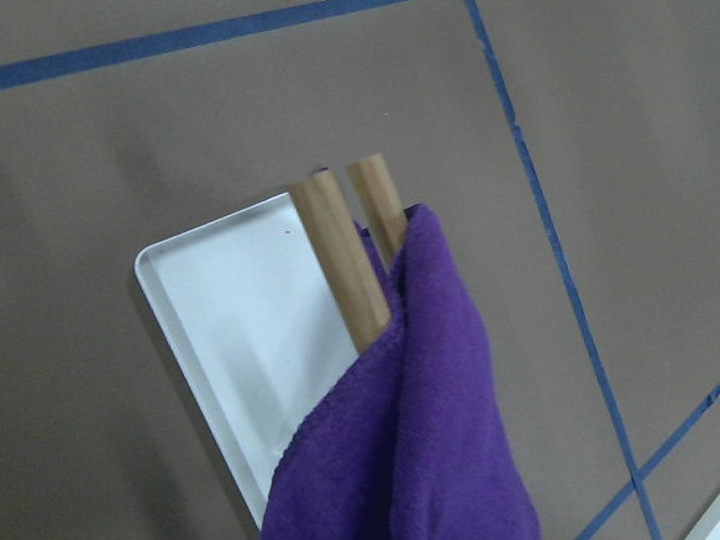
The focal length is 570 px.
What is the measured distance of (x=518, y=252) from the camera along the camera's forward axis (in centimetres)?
40.3

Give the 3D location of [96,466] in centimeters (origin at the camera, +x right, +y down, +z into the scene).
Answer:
(-11.8, 8.8, 26.0)

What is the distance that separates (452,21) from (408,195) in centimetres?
12.8

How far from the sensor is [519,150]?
41.0 cm

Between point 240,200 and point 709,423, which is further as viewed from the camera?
point 709,423

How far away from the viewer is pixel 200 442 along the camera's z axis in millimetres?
284

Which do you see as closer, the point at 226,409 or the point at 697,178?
the point at 226,409

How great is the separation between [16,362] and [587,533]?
0.390 metres

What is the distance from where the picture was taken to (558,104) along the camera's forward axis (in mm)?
435

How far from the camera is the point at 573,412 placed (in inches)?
16.58

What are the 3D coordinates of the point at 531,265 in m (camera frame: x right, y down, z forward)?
(0.123, -0.004, 0.409)

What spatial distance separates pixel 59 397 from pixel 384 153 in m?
0.217

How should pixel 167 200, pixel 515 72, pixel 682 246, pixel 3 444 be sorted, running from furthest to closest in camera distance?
pixel 682 246, pixel 515 72, pixel 167 200, pixel 3 444

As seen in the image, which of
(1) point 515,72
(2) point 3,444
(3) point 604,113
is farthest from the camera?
(3) point 604,113

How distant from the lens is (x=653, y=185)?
0.490 m

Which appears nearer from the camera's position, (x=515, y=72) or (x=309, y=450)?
(x=309, y=450)

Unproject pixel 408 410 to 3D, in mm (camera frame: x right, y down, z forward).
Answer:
(14, 40, 164)

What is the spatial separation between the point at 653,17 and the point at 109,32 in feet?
1.514

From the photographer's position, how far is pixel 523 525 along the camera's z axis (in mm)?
192

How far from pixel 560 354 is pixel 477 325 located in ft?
0.824

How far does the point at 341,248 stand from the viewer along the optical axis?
17.5 centimetres

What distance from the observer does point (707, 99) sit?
21.40 inches
